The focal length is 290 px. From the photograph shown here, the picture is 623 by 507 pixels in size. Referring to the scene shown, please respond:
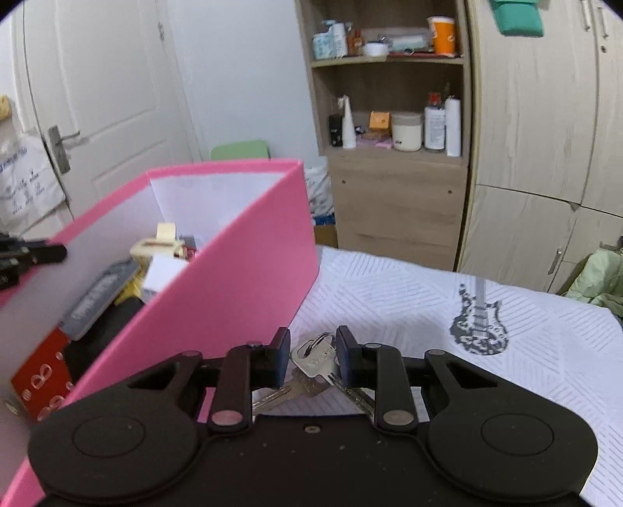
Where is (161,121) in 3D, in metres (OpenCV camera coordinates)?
(-0.761, -0.746, 1.192)

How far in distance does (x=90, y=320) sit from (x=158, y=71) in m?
1.491

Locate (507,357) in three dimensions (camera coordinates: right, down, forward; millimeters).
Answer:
(150, 67, 177)

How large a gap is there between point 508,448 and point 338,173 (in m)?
0.973

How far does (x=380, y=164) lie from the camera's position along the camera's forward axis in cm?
86.4

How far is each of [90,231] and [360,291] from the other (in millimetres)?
278

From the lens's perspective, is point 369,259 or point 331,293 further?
point 369,259

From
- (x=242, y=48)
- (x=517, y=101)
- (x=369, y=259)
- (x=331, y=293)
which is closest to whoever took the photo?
(x=331, y=293)

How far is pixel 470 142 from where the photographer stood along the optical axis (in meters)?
0.714

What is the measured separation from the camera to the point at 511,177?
0.668m

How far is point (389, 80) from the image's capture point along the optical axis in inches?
35.59

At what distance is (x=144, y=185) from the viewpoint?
0.288m

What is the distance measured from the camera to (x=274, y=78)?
1.122 meters

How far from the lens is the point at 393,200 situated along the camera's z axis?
0.923 meters

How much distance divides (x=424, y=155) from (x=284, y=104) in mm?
734

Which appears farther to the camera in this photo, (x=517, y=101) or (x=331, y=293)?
(x=517, y=101)

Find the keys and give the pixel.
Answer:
[312, 361]

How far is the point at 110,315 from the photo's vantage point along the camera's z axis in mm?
204
